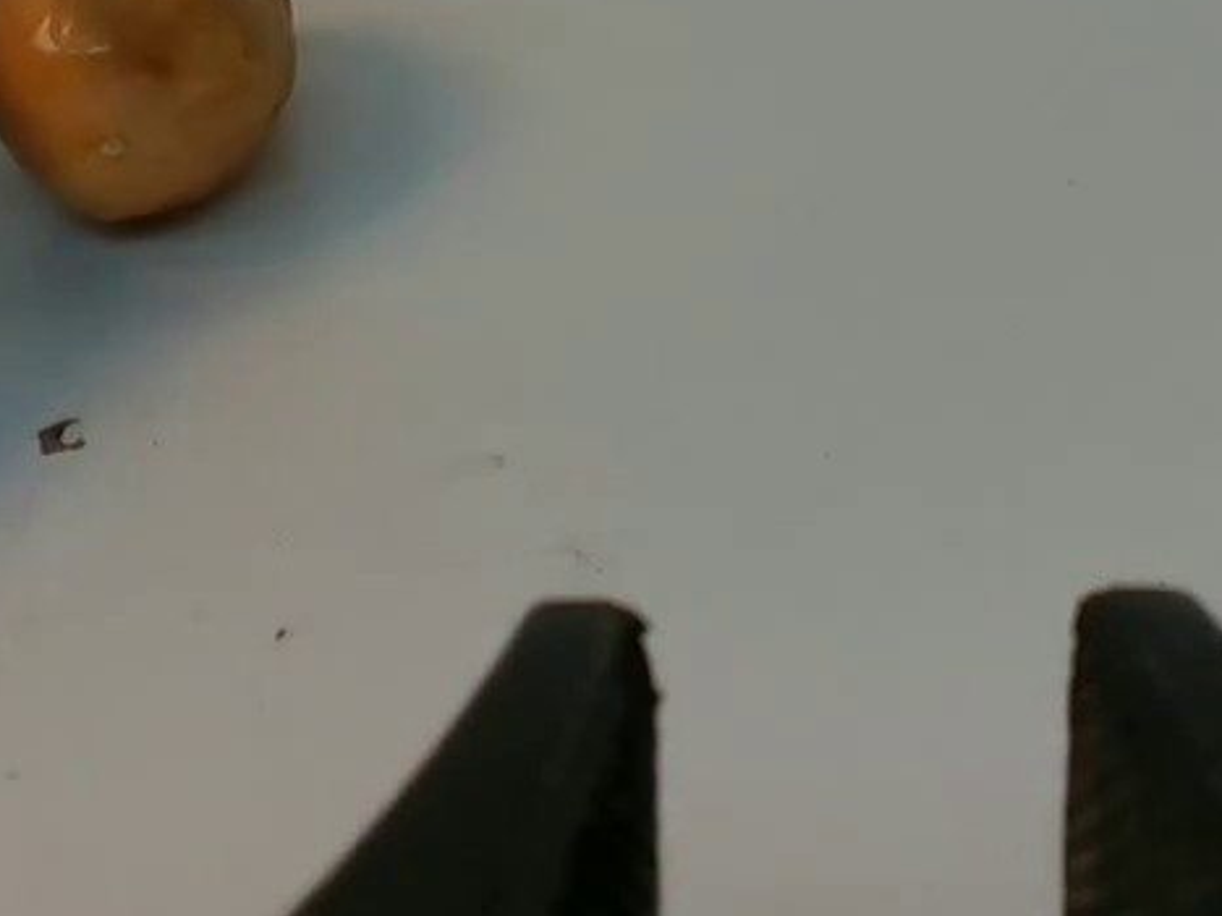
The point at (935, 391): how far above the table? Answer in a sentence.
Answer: It's 0.0 centimeters up.
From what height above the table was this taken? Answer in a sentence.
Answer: It's 25.6 centimeters up.
